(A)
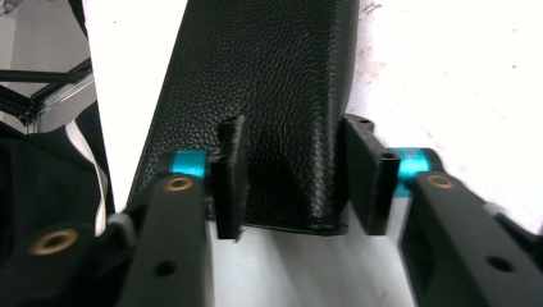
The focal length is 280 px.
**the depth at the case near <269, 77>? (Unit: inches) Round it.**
4 inches

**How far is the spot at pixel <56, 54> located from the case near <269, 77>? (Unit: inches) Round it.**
75 inches

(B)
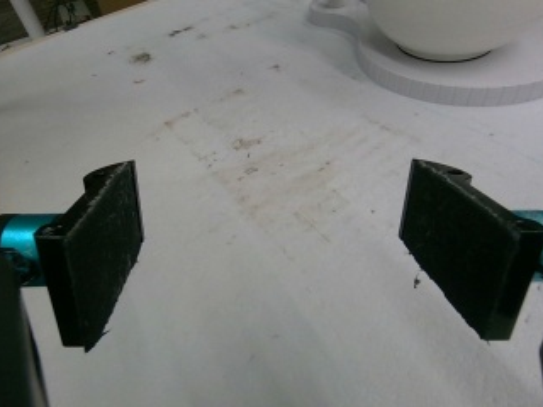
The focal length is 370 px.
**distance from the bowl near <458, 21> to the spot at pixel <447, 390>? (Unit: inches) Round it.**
9 inches

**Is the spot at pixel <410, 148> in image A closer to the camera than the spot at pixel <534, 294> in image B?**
yes

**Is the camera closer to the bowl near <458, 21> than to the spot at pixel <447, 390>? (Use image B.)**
no

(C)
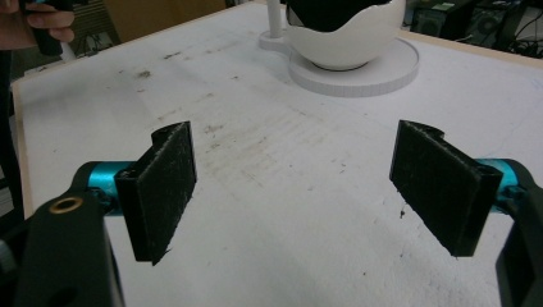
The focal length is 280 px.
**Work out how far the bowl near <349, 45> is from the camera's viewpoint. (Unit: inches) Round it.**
12 inches

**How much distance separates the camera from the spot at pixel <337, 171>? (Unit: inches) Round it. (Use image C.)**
9 inches

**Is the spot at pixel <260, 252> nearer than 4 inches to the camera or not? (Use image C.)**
no

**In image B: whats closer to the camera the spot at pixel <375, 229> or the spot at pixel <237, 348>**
the spot at pixel <237, 348>

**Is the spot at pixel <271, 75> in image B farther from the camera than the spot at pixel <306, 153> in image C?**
yes

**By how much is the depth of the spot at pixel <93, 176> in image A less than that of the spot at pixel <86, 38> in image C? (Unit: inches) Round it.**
70 inches

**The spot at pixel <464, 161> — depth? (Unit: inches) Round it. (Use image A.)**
4 inches

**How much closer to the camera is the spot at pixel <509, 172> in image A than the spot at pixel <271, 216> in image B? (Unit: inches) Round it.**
5 inches

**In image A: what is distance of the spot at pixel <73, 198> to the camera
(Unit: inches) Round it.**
9 inches

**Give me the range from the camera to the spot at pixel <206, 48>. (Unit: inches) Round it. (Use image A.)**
5 inches

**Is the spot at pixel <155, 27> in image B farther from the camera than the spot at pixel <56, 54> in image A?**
no

